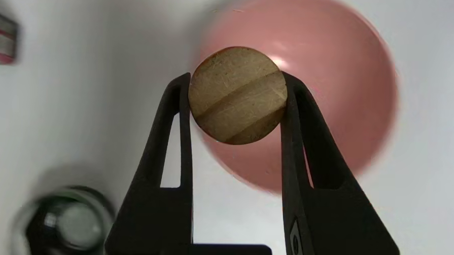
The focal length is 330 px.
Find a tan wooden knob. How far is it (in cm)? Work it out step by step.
Pixel: (238, 97)
Opposite edges: (188, 95), (287, 95)
Size in pixels = 287 − 188 = 99 px
True size ≈ 3.1 cm
Depth = focal length × true size ÷ size in pixels = 330 × 3.1 ÷ 99 = 10.3 cm
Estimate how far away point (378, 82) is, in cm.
25.4
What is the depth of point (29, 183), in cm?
30.6
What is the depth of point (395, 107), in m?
0.238
